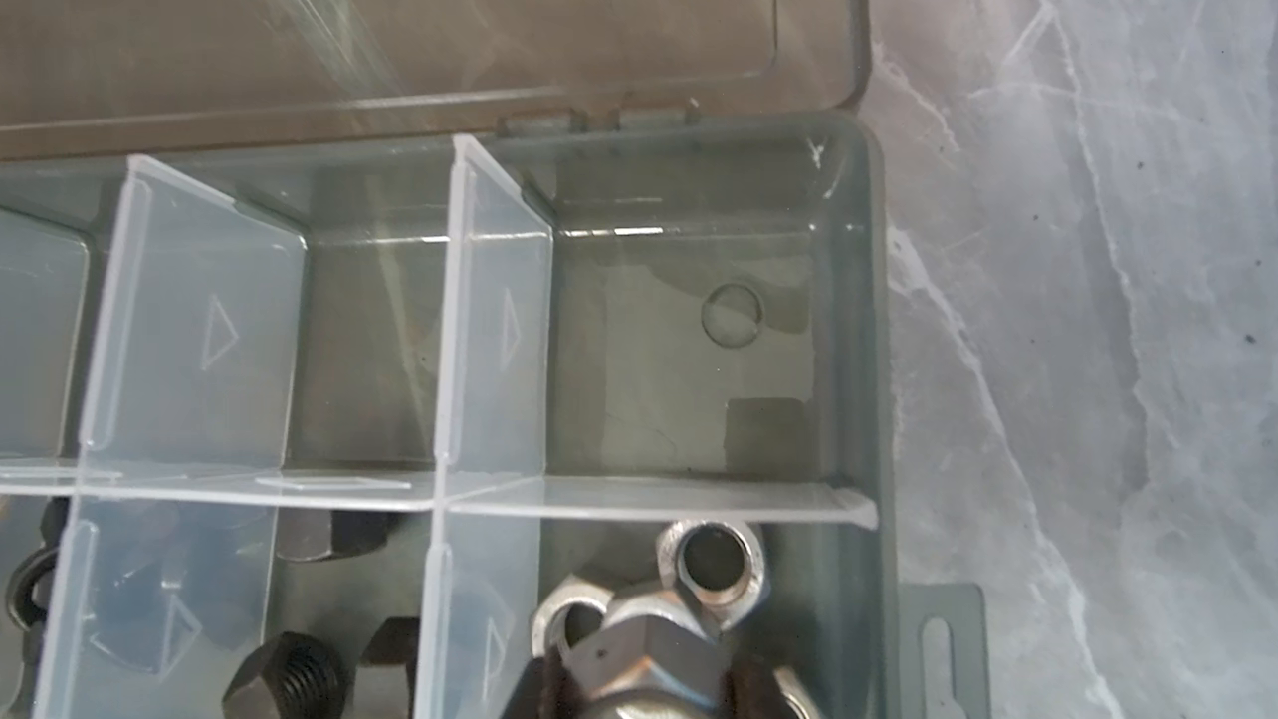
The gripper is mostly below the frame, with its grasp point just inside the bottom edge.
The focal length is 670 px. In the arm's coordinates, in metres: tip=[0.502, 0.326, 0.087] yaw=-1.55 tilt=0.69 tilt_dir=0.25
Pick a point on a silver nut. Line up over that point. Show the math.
Silver nut: pixel (732, 602)
Going straight down, the gripper lands at: (639, 691)
Gap right in the image ≈ 0.010 m
Gap up in the image ≈ 0.001 m
Image right, in the arm's axes = (cos(yaw), sin(yaw)) = (cos(-1.55), sin(-1.55)) = (0.021, -1.000)
Image up, in the arm's axes = (-sin(yaw), cos(yaw)) = (1.000, 0.021)
Move = gap right · image right + gap up · image up = 0.010 · (0.021, -1.000) + 0.001 · (1.000, 0.021) = (0.001, -0.010) m
Goal = tip + move = (0.502, 0.326) + (0.001, -0.010) = (0.503, 0.316) m
Length of the move = √(0.001² + (-0.010)²) = 0.010 m
Lined up before moving (within 0.02 m)? 0.010 < 0.02, so yes
